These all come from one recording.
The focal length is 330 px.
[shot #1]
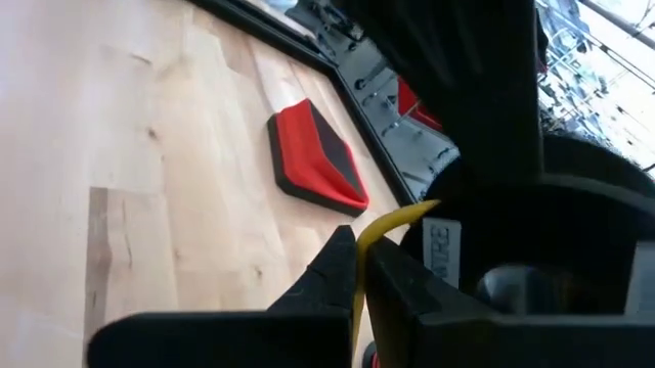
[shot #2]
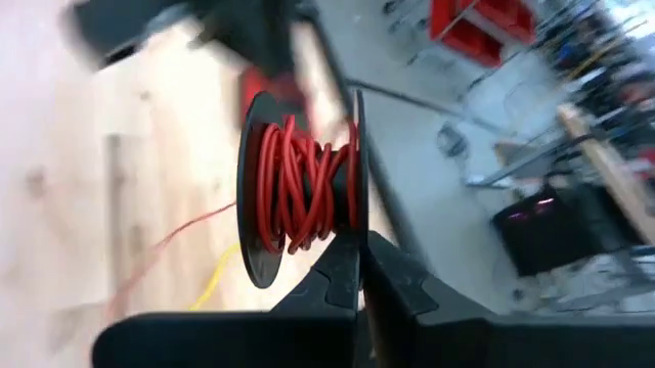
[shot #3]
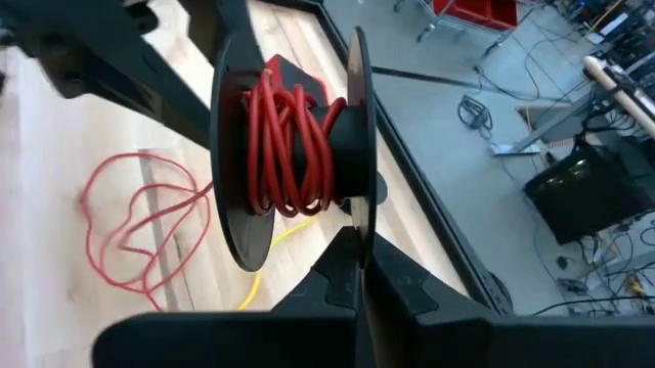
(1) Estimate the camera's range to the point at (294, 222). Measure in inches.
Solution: Roughly 15.1 inches.
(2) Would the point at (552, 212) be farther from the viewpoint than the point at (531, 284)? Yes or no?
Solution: yes
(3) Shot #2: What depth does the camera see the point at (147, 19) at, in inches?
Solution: Somewhere near 6.2 inches.
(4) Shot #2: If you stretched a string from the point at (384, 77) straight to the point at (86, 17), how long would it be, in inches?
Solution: Somewhere around 102.3 inches.
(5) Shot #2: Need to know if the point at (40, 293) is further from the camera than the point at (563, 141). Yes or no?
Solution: no
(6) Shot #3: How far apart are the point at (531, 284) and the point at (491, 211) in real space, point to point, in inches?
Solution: ~18.0 inches
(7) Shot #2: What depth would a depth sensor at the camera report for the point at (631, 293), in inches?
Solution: I'd estimate 77.0 inches.
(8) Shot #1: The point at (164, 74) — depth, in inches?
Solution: Maybe 12.1 inches.
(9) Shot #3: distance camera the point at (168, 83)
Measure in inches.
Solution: Close to 5.0 inches.
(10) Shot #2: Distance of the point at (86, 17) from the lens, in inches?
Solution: About 5.7 inches.
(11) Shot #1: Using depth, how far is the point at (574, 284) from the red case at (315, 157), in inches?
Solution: It comes to 9.1 inches.
